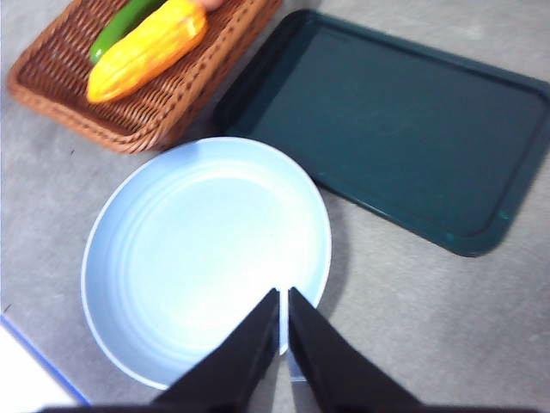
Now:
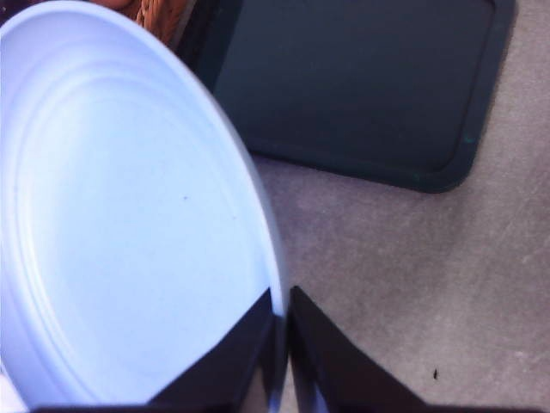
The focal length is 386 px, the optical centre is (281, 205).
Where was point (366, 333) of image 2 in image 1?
hidden
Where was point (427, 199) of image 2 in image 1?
[454, 259]
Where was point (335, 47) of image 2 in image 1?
[397, 101]
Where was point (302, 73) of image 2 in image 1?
[361, 115]
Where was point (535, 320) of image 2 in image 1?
[531, 395]
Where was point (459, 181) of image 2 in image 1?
[487, 250]
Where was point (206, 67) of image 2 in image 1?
[272, 86]
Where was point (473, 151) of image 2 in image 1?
[505, 227]
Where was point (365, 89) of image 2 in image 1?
[417, 146]
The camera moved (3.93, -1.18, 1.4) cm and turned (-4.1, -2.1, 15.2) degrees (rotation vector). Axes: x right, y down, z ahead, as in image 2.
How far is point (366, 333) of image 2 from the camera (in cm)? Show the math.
Match in image 1: hidden, so can't triangulate
Depth ≈ 25.3 cm
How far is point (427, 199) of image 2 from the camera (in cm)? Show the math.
Match in image 1: (454, 259)
Lens distortion: small
Corrected for the turn = (454, 259) rotated by (4.1, 2.1, -15.2) degrees = (475, 182)
Shift in x = 475 - 427 = 48 px
Pixels from centre = 475 - 281 = 194 px
Depth = (focal length · move right - pixels from centre · move ahead) / shift = (386 · 3.93 - 194 · 1.4) / 48 = (1516.98 - 271.6) / 48 = 1245.38 / 48 = 25.9 cm
